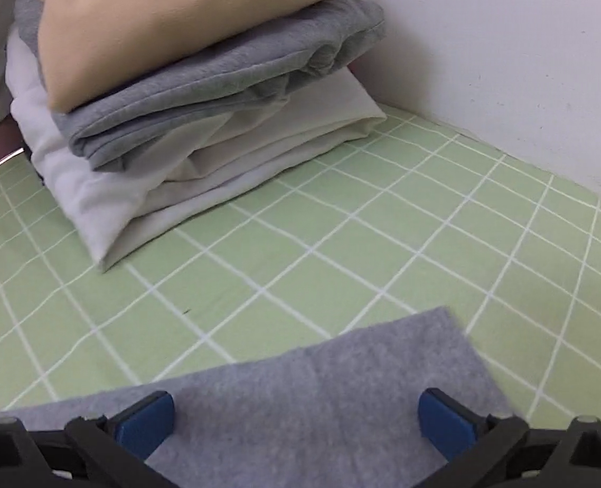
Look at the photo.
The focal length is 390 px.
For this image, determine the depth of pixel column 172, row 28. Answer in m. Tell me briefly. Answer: The estimated depth of pixel column 172, row 28 from the camera is 0.178 metres.
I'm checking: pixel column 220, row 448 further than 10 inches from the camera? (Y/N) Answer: N
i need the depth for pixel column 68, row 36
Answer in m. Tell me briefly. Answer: From the lens, pixel column 68, row 36 is about 0.162 metres away.
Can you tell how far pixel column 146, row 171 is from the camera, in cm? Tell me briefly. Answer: Pixel column 146, row 171 appears at a camera distance of 21.4 centimetres.
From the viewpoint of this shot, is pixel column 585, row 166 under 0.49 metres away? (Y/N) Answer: Y
